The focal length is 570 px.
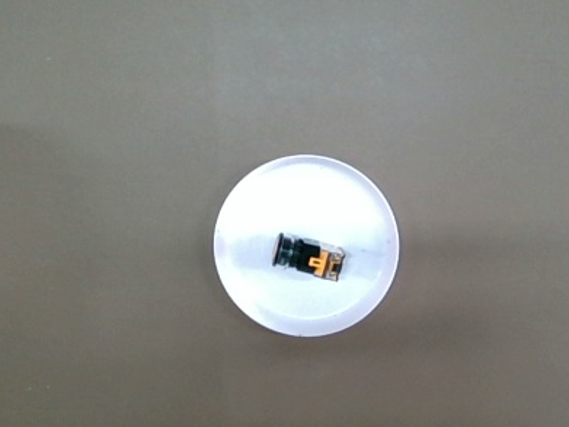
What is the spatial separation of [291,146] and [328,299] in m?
0.161

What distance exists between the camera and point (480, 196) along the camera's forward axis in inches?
22.22

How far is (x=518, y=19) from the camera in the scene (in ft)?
1.774

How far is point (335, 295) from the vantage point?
0.585m

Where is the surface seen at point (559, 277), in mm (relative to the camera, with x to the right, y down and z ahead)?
(292, 67, 567)

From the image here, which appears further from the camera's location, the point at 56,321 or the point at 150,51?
the point at 56,321

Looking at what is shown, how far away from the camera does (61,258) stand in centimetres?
61.0

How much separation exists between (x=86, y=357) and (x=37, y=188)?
18.5 centimetres

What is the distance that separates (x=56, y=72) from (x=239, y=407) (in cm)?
39.0

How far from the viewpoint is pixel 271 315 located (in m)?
0.590

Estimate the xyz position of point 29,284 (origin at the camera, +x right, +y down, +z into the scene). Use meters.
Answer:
(-0.266, 0.076, 0.616)

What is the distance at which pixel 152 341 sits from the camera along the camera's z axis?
2.014 feet

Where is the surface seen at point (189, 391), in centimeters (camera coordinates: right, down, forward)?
(-10.3, 19.6, 61.7)

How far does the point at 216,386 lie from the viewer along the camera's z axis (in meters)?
0.614

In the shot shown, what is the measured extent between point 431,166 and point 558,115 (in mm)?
136

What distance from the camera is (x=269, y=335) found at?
0.602 metres

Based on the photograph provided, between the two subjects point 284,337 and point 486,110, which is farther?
point 284,337

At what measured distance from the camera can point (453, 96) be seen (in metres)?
0.555

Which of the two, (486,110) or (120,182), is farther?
(120,182)

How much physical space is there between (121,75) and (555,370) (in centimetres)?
54.7

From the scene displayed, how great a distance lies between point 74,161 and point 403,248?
34.4 centimetres
